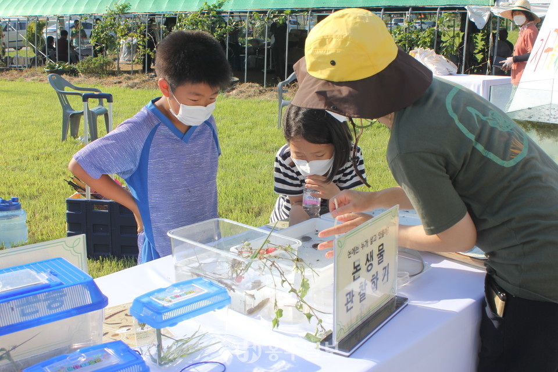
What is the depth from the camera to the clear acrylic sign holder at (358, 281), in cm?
121.2
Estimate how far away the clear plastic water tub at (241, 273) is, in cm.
132.0
